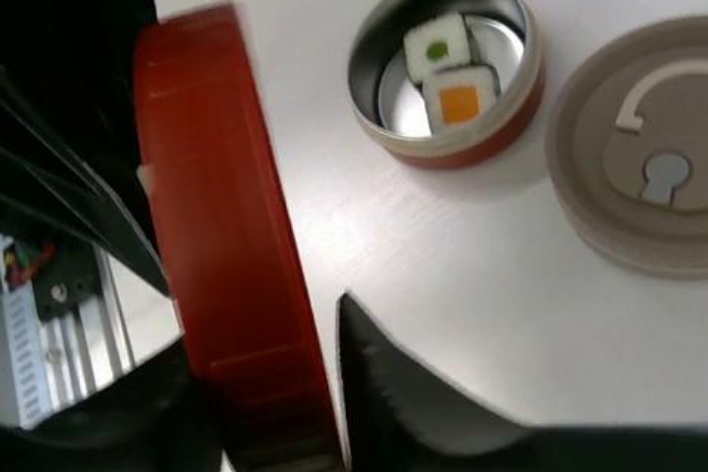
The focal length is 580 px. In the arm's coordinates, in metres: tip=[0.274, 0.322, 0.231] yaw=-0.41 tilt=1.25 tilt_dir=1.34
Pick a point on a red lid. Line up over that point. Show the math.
Red lid: pixel (212, 178)
Spot straight below the gripper: (460, 372)
Error right in the image ≈ 0.019 m, ignoring height (the point only appears left of the landing spot because of the viewpoint)
Error up in the image ≈ 0.008 m
Image right, in the arm's axes = (cos(yaw), sin(yaw)) = (cos(-0.41), sin(-0.41)) = (0.917, -0.399)
Image up, in the arm's axes = (-sin(yaw), cos(yaw)) = (0.399, 0.917)
Move = error right · image right + error up · image up = 0.019 · (0.917, -0.399) + 0.008 · (0.399, 0.917) = (0.021, 0.000) m
Goal = tip + move = (0.274, 0.322) + (0.021, 0.000) = (0.295, 0.322) m
Length of the move = √(0.021² + 0.000²) = 0.021 m
Lined up before the move (within 0.02 m)? 0.021 ≥ 0.02, so no
